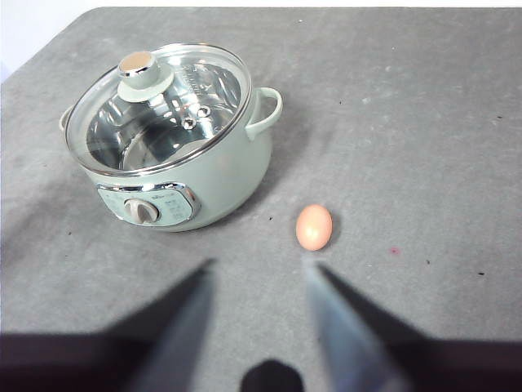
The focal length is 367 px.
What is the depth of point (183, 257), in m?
0.474
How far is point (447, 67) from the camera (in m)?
0.579
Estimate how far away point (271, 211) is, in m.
0.490
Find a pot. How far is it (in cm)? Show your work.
Position in the image: (221, 175)
Opposite edges: (104, 202), (247, 70)
Size in the image = √((247 − 104)² + (202 − 70)²) = 195 px
True size ≈ 23.5 cm
Distance = focal length × true size / size in the image = 367 × 23.5 / 195 = 44.2 cm
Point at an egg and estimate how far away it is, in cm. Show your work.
Position in the image: (314, 228)
Opposite edges: (314, 204), (314, 251)
Size in the image = 251 − 204 = 47 px
True size ≈ 5.5 cm
Distance = focal length × true size / size in the image = 367 × 5.5 / 47 = 42.9 cm
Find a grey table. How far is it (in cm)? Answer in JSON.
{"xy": [424, 123], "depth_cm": 52.4}
